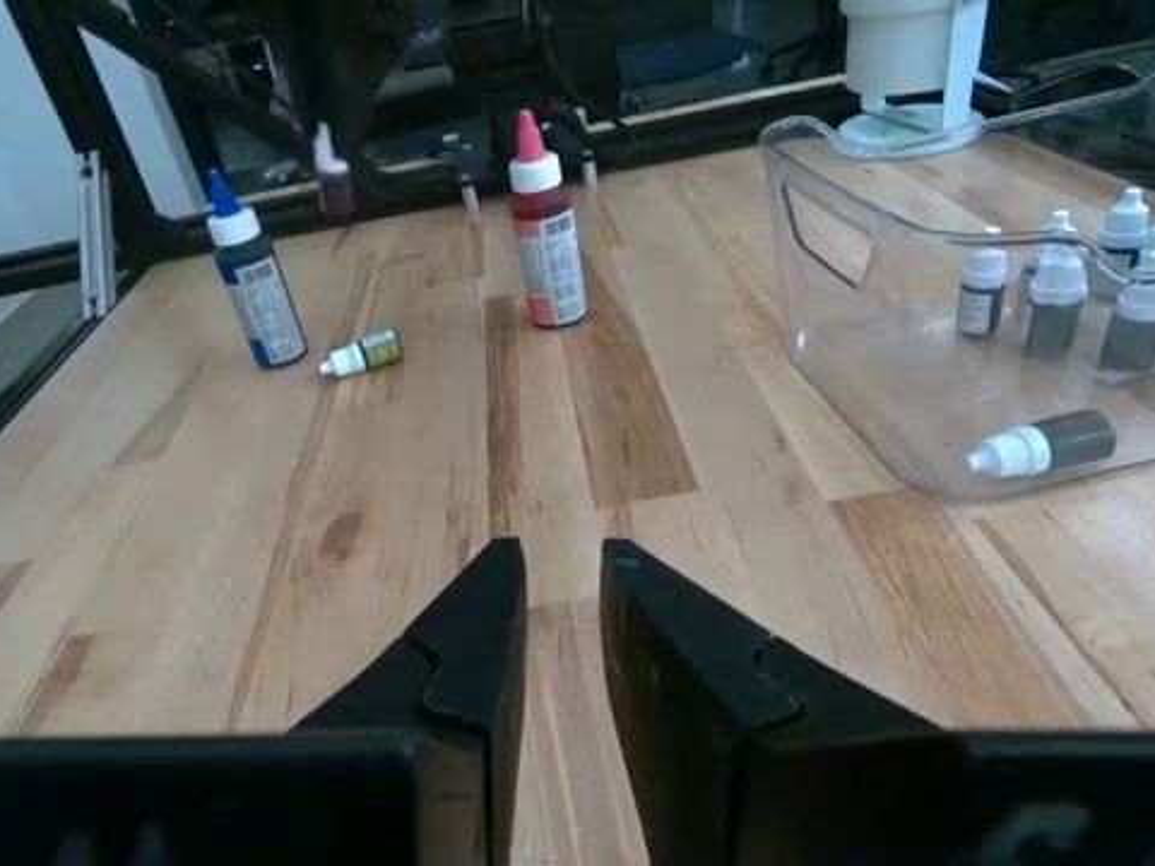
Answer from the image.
- Determine the length of the red bottle at pixel <547, 232>. (in centimetres)
- 12 centimeters
- From the camera's point of view, is the bin at pixel <915, 362> or the blue-capped bottle at pixel <258, 287> farther away?
- The blue-capped bottle
- Can you estimate how wide the red bottle at pixel <547, 232> actually is (centimetres)?
- 3 centimeters
- The table at pixel <436, 508> is how far from the camera (centimetres)?
- 34 centimeters
